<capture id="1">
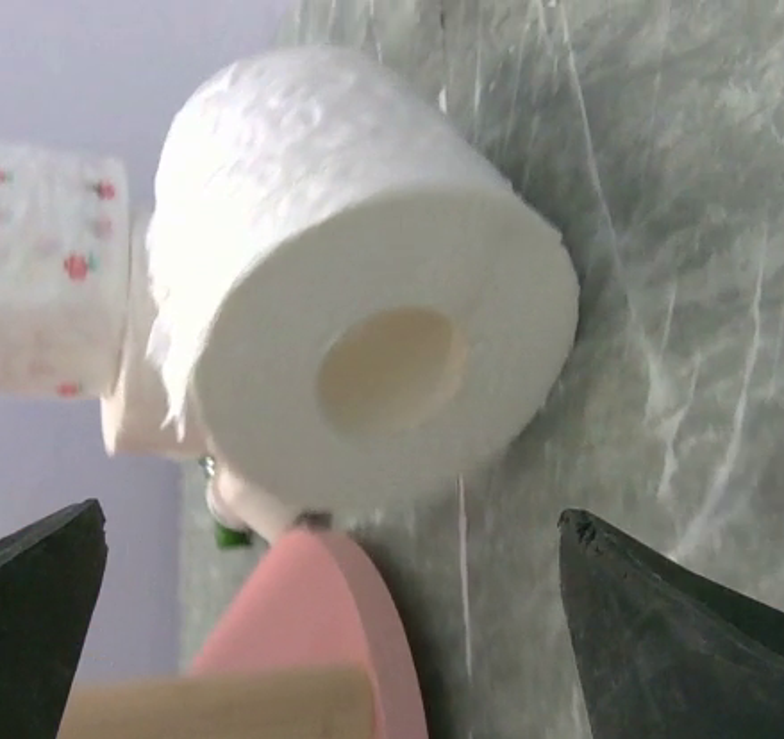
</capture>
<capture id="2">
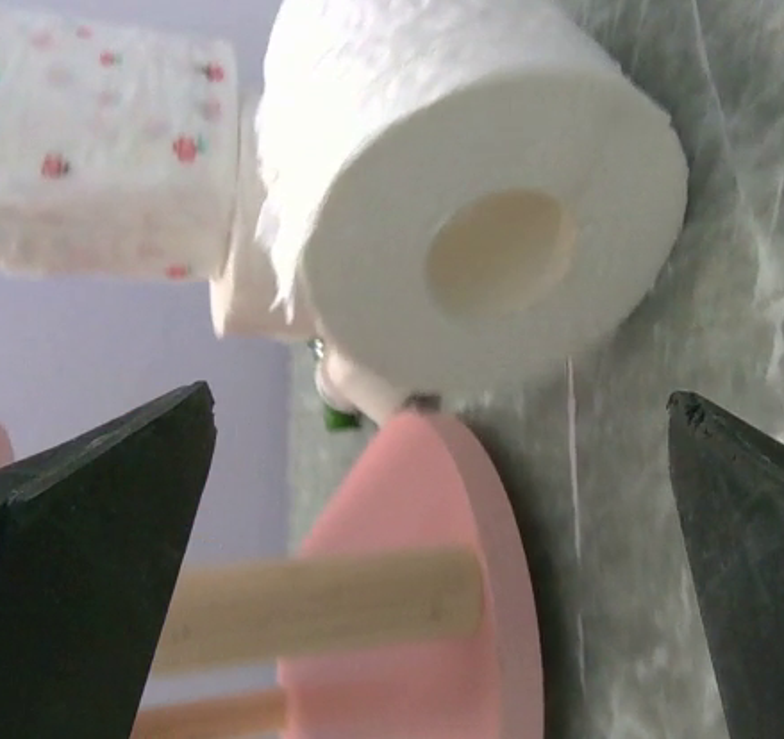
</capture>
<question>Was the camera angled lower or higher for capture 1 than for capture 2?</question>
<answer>higher</answer>
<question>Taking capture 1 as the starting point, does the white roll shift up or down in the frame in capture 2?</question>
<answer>up</answer>
